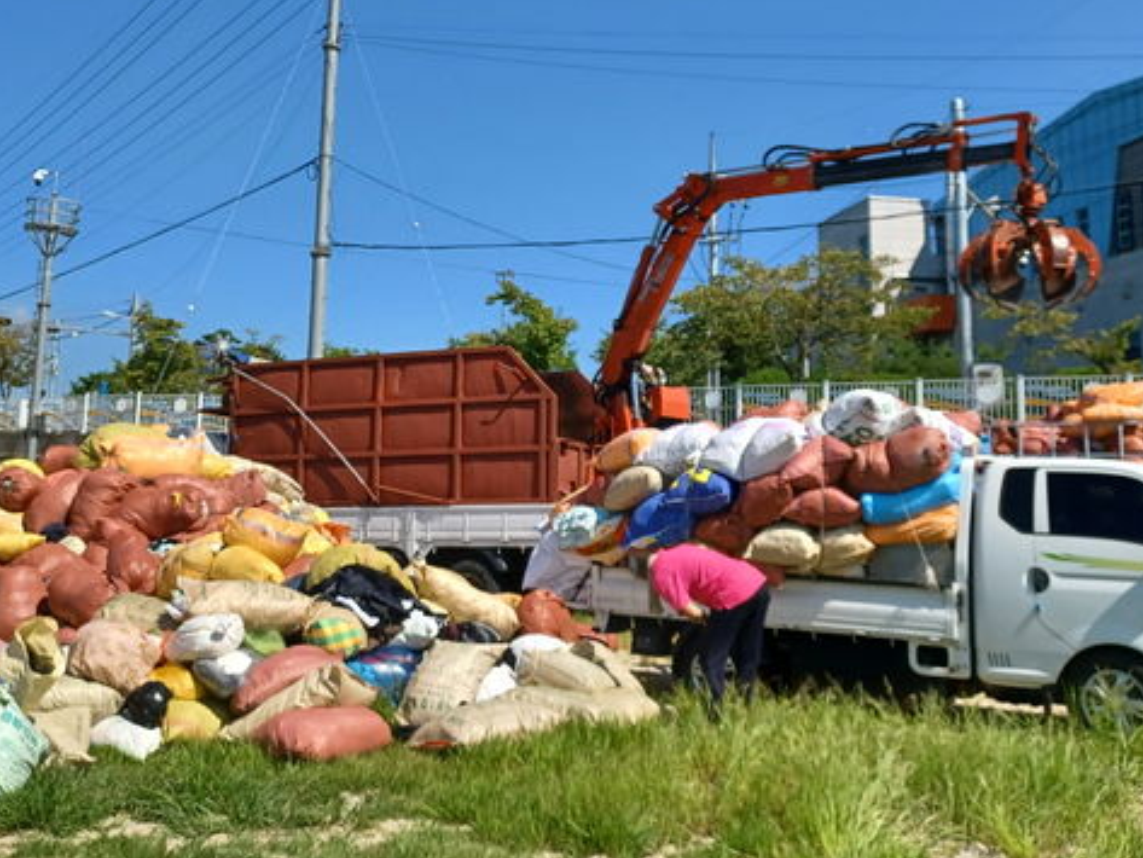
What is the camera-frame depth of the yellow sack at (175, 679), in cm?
720.7
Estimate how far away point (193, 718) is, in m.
6.793
